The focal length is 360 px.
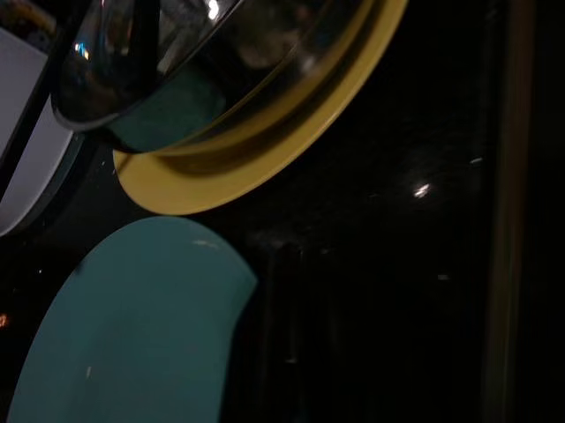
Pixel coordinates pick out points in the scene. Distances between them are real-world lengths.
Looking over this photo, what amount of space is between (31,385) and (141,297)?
0.12 meters

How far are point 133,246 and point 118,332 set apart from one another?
0.05 meters

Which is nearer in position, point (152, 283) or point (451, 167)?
point (451, 167)

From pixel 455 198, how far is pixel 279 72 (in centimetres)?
7.1

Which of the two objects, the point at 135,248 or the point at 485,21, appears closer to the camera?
the point at 485,21

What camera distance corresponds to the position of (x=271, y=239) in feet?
0.51

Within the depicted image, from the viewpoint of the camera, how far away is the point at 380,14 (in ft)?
0.41

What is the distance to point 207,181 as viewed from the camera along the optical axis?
172 mm

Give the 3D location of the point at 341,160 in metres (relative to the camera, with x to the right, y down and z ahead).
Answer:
(0.023, -0.020, 0.143)

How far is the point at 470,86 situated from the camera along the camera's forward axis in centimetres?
12.2

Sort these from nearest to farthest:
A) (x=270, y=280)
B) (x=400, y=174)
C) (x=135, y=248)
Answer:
(x=270, y=280)
(x=400, y=174)
(x=135, y=248)

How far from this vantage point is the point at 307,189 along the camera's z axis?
0.490ft

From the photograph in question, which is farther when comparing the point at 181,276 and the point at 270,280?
the point at 181,276

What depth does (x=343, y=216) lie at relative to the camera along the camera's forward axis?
0.14 metres

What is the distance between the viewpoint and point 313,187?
0.15m

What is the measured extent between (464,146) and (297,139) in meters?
0.06

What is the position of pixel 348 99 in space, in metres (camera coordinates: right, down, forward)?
(0.024, -0.041, 0.129)

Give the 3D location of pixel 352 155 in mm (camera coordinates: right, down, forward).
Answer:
(28, -22, 141)

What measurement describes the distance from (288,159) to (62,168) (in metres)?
0.25

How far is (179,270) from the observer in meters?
0.16

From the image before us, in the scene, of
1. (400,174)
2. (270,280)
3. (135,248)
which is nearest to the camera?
(270,280)

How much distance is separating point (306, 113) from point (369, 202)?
0.139 feet

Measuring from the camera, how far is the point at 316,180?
148 mm
